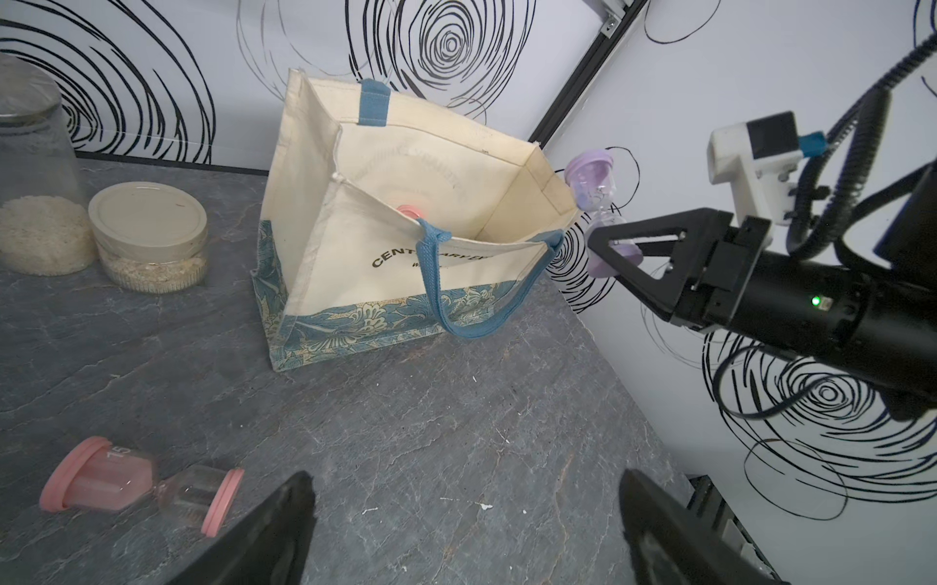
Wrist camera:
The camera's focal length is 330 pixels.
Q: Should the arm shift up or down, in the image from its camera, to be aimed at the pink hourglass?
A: down
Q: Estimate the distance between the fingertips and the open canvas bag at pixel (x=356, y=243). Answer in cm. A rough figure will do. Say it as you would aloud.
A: twenty-one centimetres
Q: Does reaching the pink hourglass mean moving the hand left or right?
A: left
